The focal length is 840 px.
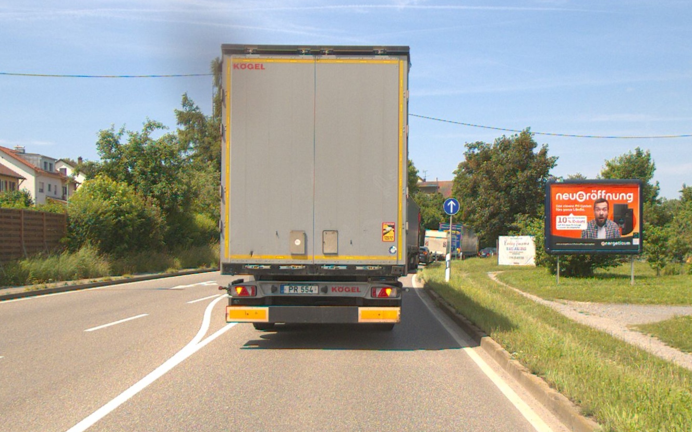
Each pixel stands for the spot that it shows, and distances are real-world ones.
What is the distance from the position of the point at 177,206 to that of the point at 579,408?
3209cm

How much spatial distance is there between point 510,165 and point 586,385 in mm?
49836

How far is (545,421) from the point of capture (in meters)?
7.05

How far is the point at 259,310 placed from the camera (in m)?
11.4

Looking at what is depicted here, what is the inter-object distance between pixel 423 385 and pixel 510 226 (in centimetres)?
4943

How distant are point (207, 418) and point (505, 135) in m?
53.3

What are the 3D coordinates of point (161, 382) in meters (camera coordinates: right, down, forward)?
(-1.96, 1.69, 8.98)

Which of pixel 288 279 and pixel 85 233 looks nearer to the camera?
pixel 288 279

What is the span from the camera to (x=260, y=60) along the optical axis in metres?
11.4

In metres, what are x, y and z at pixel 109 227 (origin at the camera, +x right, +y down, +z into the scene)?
(-8.33, 0.40, 29.88)

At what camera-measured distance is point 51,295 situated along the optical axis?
21.1 meters

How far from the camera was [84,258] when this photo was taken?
88.8ft

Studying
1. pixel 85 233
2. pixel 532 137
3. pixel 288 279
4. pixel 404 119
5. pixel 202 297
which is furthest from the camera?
pixel 532 137

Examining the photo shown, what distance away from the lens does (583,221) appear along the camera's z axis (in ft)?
109

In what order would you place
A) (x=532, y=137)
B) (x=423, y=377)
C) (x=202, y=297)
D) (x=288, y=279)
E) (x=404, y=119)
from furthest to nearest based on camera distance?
(x=532, y=137)
(x=202, y=297)
(x=288, y=279)
(x=404, y=119)
(x=423, y=377)

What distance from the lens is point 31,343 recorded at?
39.1 ft

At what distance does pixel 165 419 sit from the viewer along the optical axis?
7236 millimetres

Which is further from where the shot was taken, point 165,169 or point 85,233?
point 165,169

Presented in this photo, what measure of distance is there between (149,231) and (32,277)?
37.0 ft

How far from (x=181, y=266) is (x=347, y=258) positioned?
27.0 meters

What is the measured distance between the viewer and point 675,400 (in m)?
6.36

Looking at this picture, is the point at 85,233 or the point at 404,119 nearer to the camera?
the point at 404,119

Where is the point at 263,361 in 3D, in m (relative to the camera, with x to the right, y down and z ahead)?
(-1.04, 1.74, 10.57)
